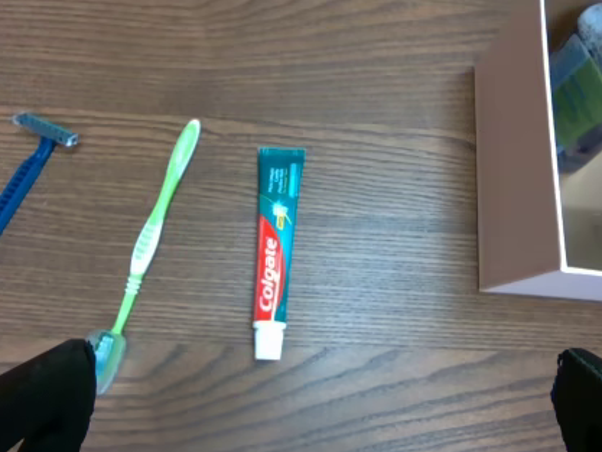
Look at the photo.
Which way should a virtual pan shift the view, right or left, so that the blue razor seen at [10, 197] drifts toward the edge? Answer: Right
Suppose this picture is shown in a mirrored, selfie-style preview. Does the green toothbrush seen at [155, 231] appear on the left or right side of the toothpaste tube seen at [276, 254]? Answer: Right
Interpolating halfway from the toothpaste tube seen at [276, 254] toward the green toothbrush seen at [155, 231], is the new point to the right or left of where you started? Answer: Left
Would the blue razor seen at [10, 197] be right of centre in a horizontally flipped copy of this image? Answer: Yes
